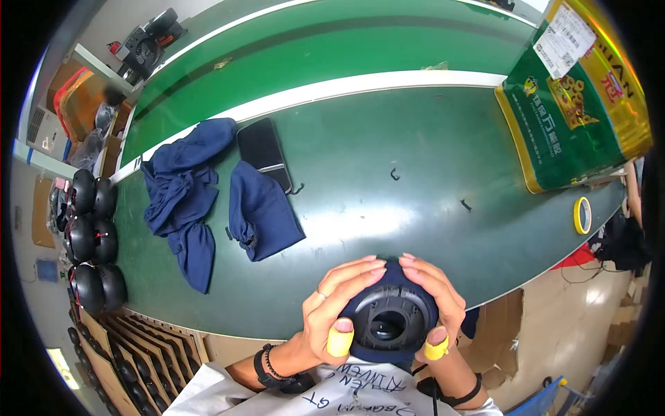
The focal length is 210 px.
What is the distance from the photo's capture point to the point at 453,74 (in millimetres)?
332

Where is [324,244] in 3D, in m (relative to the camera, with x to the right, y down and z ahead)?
(-0.016, 0.064, 0.304)

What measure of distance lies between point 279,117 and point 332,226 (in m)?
0.210

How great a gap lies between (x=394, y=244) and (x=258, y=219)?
0.201 meters

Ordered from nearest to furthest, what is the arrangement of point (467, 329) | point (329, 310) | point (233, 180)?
point (329, 310) → point (233, 180) → point (467, 329)

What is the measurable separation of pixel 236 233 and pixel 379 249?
204mm

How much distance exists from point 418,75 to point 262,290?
472 millimetres

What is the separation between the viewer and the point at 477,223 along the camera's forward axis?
0.280 metres

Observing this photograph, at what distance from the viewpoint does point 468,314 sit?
829 mm

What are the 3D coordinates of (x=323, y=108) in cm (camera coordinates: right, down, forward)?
(-2.0, -15.5, 33.9)

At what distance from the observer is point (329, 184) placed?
1.038 feet

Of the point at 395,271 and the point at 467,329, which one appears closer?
the point at 395,271

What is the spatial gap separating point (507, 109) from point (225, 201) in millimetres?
566

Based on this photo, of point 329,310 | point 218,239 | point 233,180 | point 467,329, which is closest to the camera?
point 329,310

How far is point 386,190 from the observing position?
306 mm

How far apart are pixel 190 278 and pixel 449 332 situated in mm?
419

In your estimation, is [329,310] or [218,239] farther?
[218,239]

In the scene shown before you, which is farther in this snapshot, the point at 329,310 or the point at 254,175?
the point at 254,175

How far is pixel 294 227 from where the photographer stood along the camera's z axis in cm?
30.5

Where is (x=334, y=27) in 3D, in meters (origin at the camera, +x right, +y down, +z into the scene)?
(-0.002, -0.397, 0.370)

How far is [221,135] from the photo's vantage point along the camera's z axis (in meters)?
0.327

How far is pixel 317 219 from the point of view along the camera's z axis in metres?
0.311

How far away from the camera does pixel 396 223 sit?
0.970 feet
